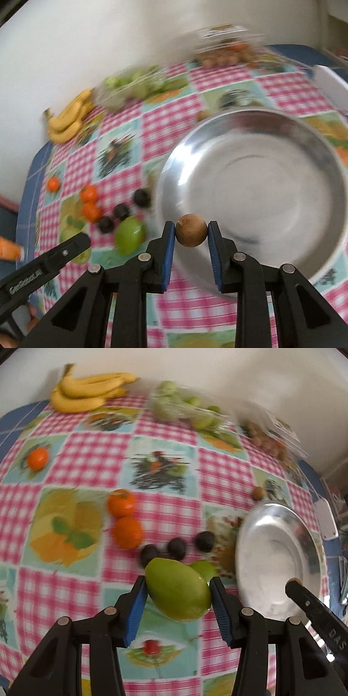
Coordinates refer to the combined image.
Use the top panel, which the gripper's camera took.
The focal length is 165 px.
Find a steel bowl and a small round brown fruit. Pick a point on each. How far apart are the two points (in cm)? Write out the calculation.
Steel bowl: at (259, 139), depth: about 21.3 cm
Small round brown fruit: at (191, 233), depth: about 11.2 cm
Offset in the image plane: about 13.9 cm
Depth offset = 21.3 - 11.2 = 10.1 cm
Distance = sqrt(offset in the image plane^2 + depth offset^2) = sqrt(13.9^2 + 10.1^2) = 17.2 cm
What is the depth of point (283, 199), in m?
0.175
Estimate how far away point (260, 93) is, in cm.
24.9
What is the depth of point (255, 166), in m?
0.203
